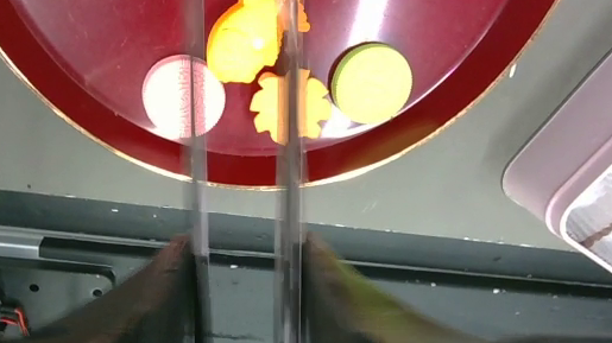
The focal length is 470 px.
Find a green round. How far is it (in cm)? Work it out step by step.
Pixel: (371, 83)
Edges: (342, 111), (400, 53)
Apparent size = √((400 - 342)² + (111 - 53)²) = 82 px
True size ≈ 4.3 cm
Depth = focal length × true size / apparent size = 470 × 4.3 / 82 = 24.6 cm
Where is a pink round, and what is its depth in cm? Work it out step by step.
Pixel: (180, 96)
Edges: (165, 59), (201, 135)
Apparent size = √((201 - 165)² + (135 - 59)²) = 84 px
True size ≈ 4.6 cm
Depth = focal length × true size / apparent size = 470 × 4.6 / 84 = 25.7 cm
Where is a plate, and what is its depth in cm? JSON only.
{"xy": [35, 17], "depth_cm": 23.1}
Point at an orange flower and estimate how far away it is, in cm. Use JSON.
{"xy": [313, 107], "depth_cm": 25.3}
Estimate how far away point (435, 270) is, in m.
0.348
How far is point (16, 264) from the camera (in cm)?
29.6
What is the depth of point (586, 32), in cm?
26.5
